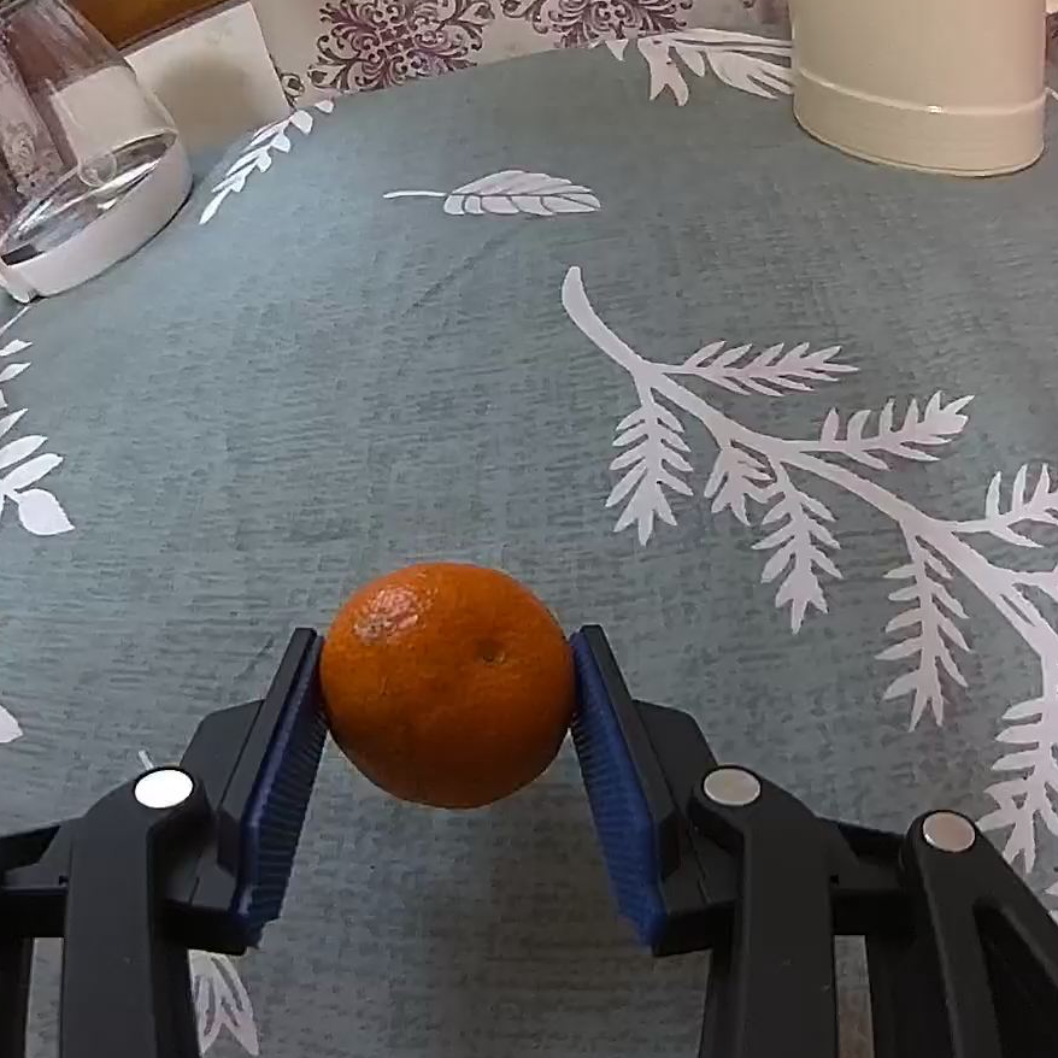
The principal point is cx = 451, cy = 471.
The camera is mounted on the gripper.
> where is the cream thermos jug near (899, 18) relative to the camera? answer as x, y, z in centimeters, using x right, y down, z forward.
(17.1, -16.6, 20.6)
